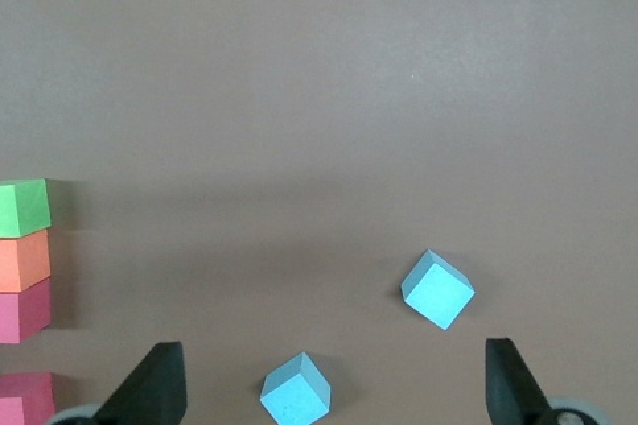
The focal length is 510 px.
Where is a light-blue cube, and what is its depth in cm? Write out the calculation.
Position in the image: (295, 392)
Opposite edges: (278, 368), (314, 421)
Span in the image = sqrt((314 - 278)^2 + (421 - 368)^2) = 64 px
Actual span ≈ 7.4 cm
Distance = focal length * actual span / span in the image = 510 * 7.4 / 64 = 59.0 cm
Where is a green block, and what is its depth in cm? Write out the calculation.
Position in the image: (1, 207)
Opposite edges: (4, 180), (7, 237)
Span in the image = sqrt((7 - 4)^2 + (237 - 180)^2) = 57 px
Actual span ≈ 6.4 cm
Distance = focal length * actual span / span in the image = 510 * 6.4 / 57 = 57.3 cm
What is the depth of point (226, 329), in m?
0.648
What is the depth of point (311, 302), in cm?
64.6
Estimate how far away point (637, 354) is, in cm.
66.3
